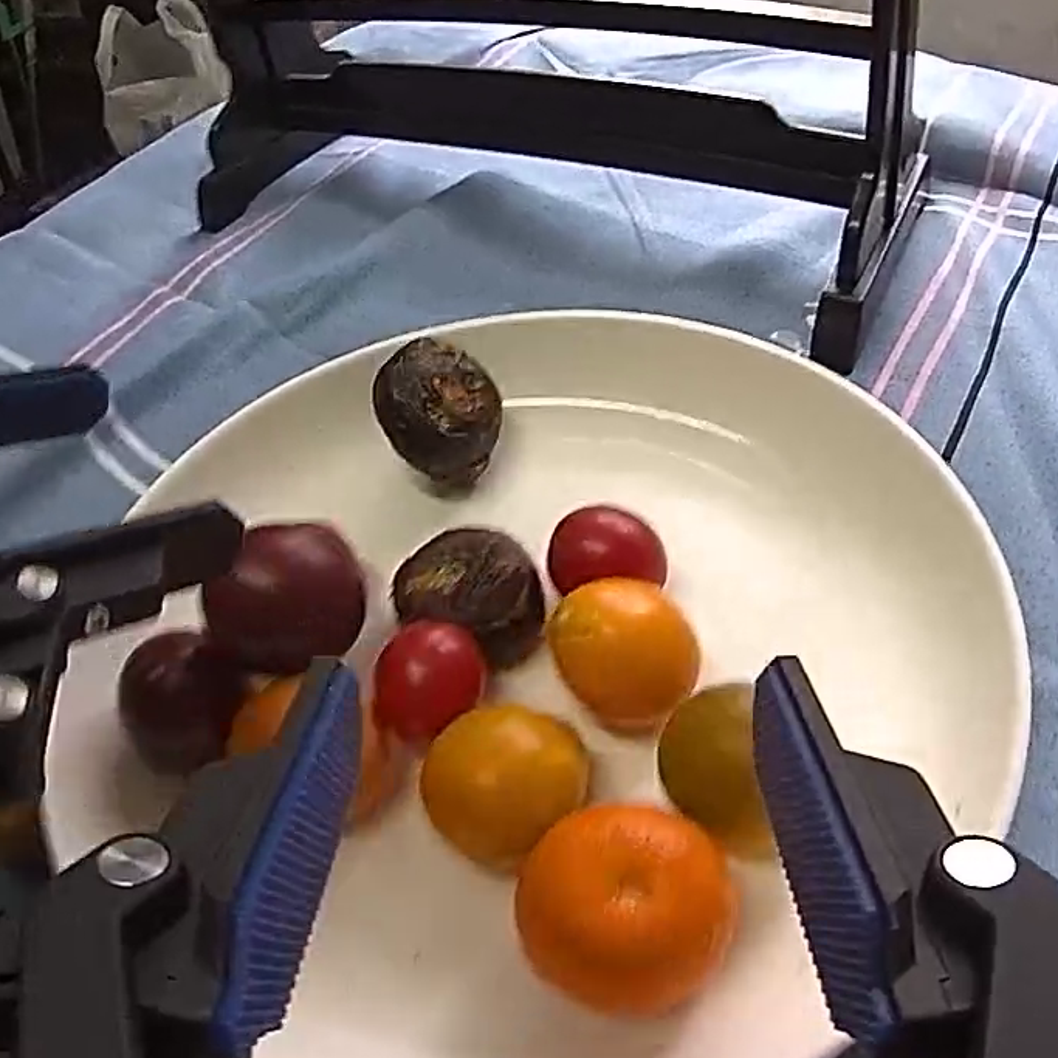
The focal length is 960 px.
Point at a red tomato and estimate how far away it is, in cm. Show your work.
Pixel: (601, 541)
Edge pixels: (548, 553), (661, 541)
Size in pixels = sqrt((661 - 548)^2 + (553 - 541)^2) = 114 px
Real size: about 3.0 cm
Depth = focal length * real size / size in pixels = 960 * 3.0 / 114 = 25.3 cm
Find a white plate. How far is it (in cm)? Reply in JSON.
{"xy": [817, 533], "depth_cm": 26.9}
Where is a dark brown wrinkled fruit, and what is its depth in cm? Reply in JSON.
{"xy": [463, 575], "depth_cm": 25.0}
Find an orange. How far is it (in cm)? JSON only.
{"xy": [628, 897], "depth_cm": 16.6}
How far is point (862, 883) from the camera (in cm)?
7.9
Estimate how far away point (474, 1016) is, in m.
0.182
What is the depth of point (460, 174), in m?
0.478
